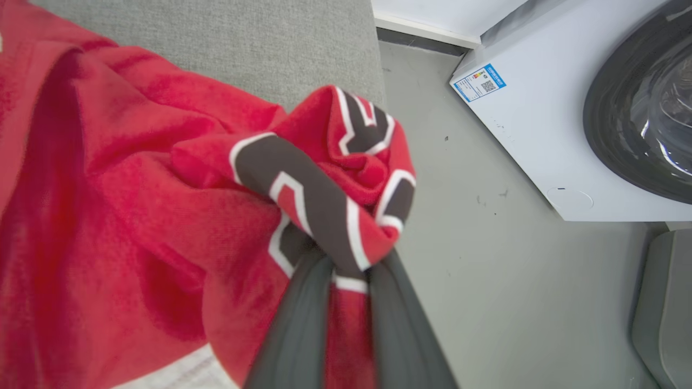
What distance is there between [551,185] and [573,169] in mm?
88

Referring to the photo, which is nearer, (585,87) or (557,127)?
(585,87)

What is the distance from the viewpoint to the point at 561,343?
2.400ft

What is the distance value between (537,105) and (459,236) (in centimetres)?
39.9

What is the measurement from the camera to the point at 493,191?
2.594 ft

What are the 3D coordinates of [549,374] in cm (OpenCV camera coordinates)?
(58.1, 51.6, 70.8)

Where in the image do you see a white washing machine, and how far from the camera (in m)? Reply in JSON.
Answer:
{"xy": [567, 108], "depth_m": 0.634}

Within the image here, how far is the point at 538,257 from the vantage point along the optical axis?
2.665ft

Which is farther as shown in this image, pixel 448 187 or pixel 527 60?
pixel 448 187

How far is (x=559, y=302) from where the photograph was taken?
0.780 meters

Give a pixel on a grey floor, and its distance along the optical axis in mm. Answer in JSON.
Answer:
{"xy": [475, 243], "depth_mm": 743}

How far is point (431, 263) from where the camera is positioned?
0.659 metres

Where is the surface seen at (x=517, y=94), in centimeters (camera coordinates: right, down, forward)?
(45.7, -25.4, 68.0)

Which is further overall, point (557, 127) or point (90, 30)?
point (557, 127)

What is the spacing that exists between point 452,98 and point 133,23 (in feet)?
2.756

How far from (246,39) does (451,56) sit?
0.833m

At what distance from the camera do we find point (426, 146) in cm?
74.8

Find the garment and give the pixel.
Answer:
(135, 226)

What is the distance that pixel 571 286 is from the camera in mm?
814

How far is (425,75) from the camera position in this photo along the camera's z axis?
0.774 m
